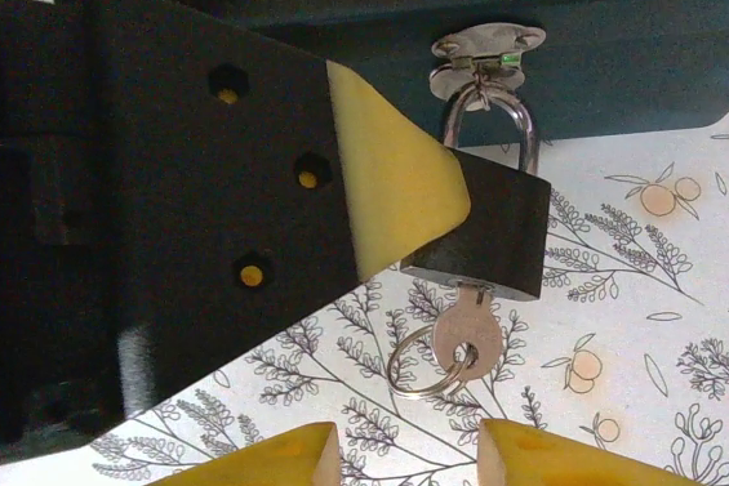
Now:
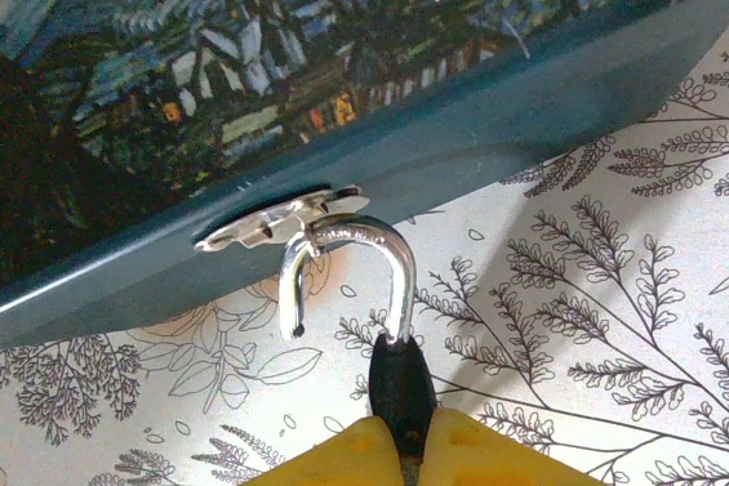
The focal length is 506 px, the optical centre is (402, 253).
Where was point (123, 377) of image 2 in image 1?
hidden
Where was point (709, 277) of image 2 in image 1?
[544, 354]
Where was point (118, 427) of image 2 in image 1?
hidden
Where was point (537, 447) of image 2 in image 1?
[379, 446]
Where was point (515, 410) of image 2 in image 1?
[373, 410]
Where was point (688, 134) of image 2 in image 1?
[563, 249]
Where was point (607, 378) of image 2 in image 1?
[450, 406]
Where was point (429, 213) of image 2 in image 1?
hidden
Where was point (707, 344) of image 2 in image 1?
[528, 403]
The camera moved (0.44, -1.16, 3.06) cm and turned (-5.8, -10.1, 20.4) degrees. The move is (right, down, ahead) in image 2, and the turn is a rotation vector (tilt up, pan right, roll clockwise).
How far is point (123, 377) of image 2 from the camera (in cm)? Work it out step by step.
In image 1: hidden, so can't triangulate
Depth ≈ 15.4 cm
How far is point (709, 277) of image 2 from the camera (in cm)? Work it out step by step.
In image 1: (544, 354)
Lens distortion: small
Without the rotation = (544, 354) rotated by (5.8, 10.1, -20.4) degrees = (662, 233)
Parallax in x = 662 - 709 = -47 px
Pixels from centre = 662 - 402 = 260 px
Depth = (focal length * move right - pixels from centre * move ahead) / parallax = (506 * 0.44 - 260 * 3.06) / (-47) = (222.64 - 795.6) / (-47) = -572.96 / (-47) = 12.2 cm
